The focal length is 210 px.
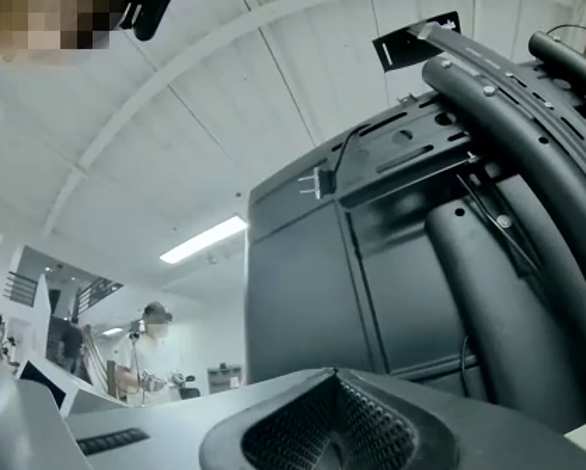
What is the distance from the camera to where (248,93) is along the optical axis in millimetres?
1524

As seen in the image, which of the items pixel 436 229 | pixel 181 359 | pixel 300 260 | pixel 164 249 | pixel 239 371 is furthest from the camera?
pixel 181 359

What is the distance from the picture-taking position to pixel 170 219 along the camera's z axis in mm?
2498

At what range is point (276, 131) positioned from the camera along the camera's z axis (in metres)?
1.82

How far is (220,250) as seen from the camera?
3055mm

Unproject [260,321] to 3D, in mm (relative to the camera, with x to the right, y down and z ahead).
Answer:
(-68, 167, 399)

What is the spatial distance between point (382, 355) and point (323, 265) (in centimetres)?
17.4

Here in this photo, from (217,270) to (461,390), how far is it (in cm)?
372.4

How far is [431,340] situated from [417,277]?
3.40 inches

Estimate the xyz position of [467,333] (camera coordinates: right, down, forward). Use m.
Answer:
(0.199, 0.111, 0.176)

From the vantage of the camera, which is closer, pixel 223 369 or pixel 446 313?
pixel 446 313

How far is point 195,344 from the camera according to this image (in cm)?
415.6

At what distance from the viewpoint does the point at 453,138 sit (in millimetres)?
217

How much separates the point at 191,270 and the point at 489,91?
3.86 meters

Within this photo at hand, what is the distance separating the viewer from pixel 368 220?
34.0 cm

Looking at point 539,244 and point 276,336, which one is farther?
point 276,336

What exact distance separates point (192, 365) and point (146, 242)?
113.71 inches

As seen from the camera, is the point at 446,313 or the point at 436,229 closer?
the point at 446,313

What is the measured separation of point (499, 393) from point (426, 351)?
0.10 meters

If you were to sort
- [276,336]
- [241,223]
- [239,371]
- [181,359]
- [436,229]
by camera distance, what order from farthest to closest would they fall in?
[181,359] > [239,371] > [241,223] > [276,336] > [436,229]

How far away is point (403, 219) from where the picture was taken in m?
0.30

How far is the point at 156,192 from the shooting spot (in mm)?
2149

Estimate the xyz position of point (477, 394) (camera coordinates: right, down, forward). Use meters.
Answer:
(0.193, 0.171, 0.135)
